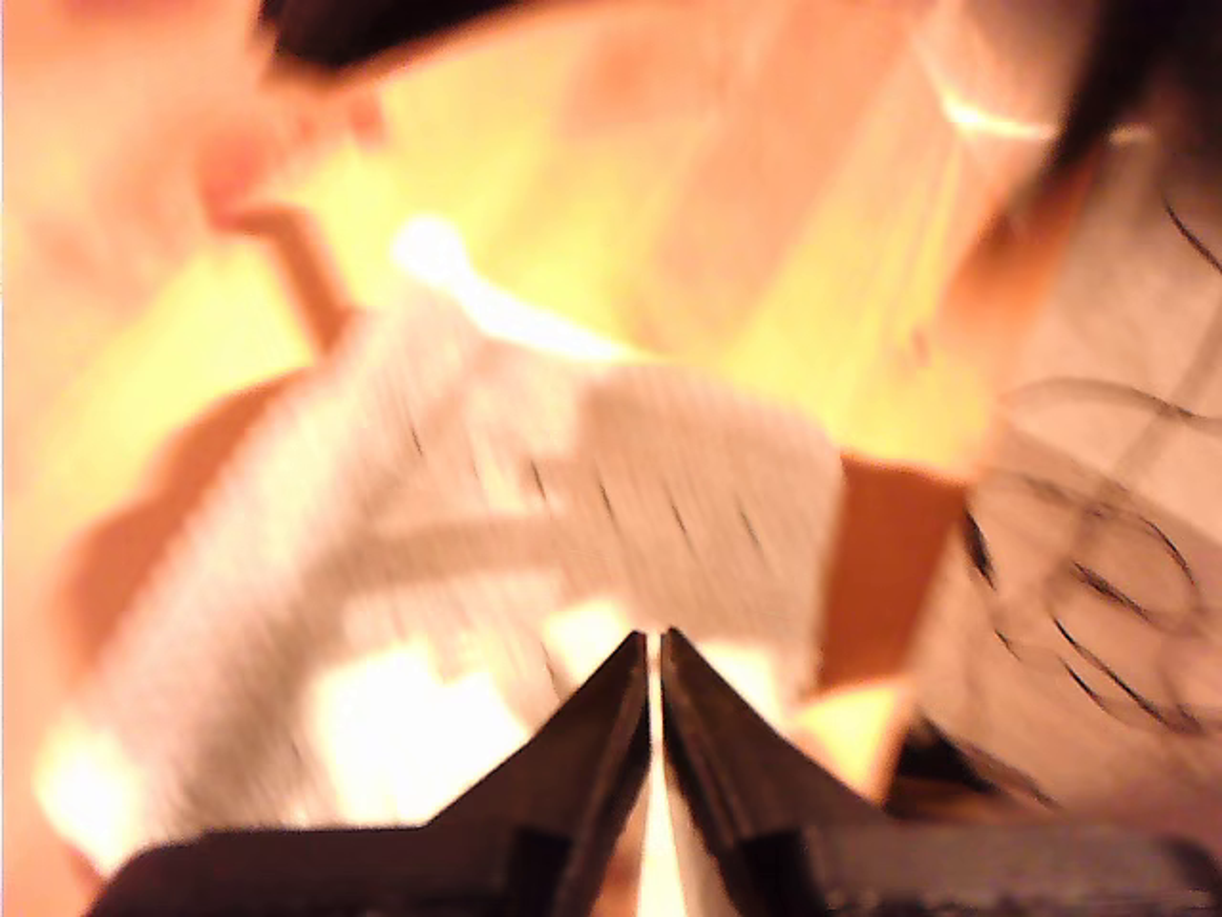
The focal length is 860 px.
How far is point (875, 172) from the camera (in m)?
0.328
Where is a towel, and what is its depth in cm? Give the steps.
Position in the image: (575, 554)
Opposite edges: (125, 619), (822, 432)
Apparent span = sqrt((822 - 125)^2 + (619 - 432)^2) = 722 px
Real span: about 20.5 cm
Depth = focal length * real span / apparent span = 860 * 20.5 / 722 = 24.4 cm
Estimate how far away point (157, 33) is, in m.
0.295
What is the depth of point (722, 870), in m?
0.082
